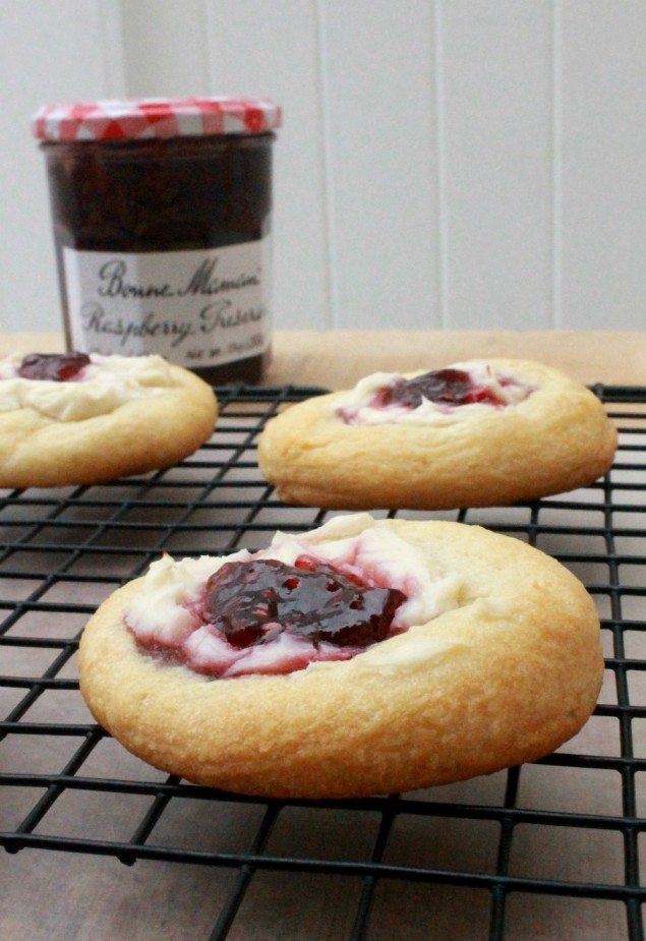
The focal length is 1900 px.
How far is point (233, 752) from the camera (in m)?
0.367
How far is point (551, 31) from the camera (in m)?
0.840
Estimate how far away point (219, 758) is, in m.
0.368
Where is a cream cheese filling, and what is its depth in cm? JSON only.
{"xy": [324, 546], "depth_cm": 42.2}
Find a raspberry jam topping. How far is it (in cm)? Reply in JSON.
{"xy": [296, 603], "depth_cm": 39.1}
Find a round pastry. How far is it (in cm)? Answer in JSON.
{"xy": [348, 660], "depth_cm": 38.0}
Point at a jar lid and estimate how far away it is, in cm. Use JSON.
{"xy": [156, 118], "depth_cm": 59.1}
